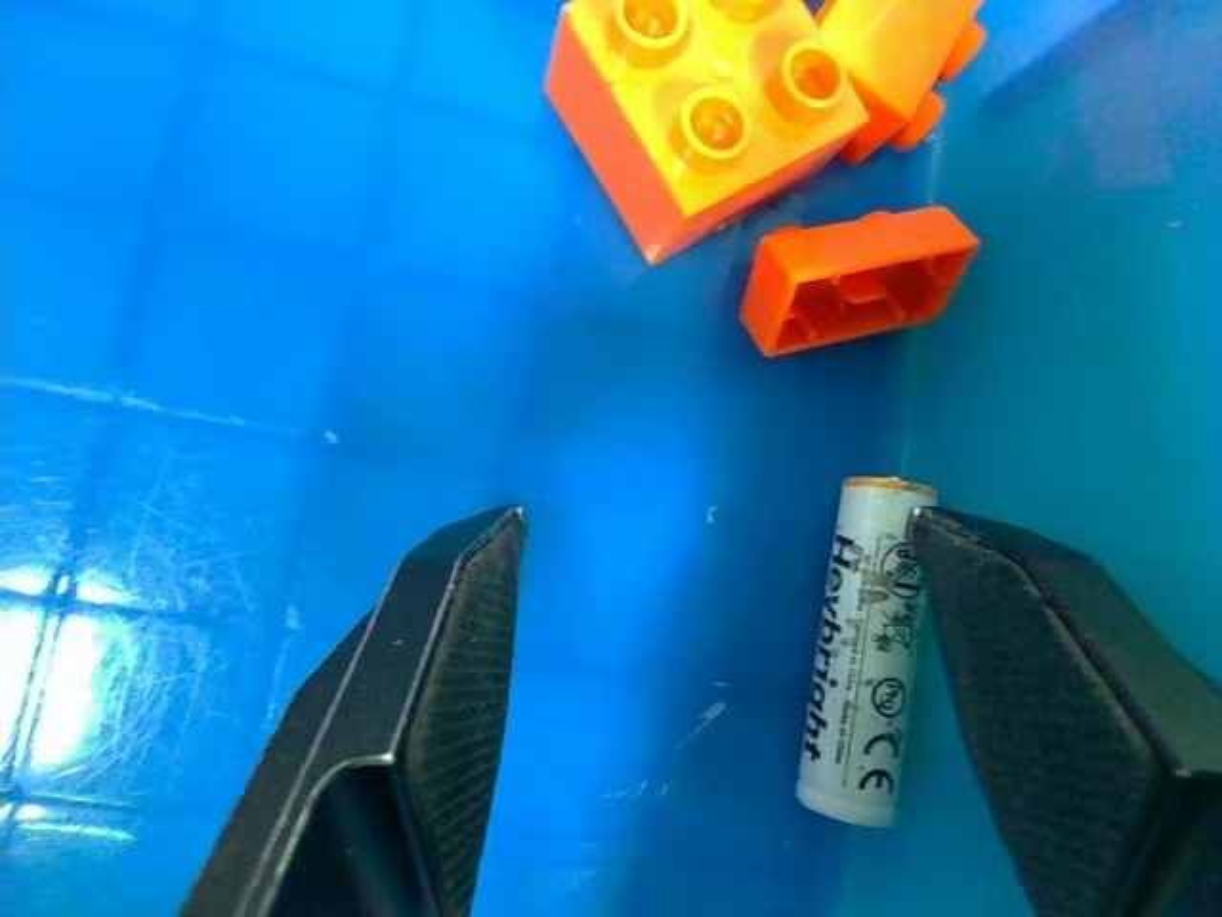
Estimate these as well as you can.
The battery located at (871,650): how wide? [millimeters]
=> approx. 14mm
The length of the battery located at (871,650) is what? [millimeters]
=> approx. 52mm
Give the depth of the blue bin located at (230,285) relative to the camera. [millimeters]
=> approx. 114mm
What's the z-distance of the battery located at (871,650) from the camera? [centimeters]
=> approx. 11.2cm
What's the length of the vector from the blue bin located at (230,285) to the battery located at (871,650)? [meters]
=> approx. 0.112m
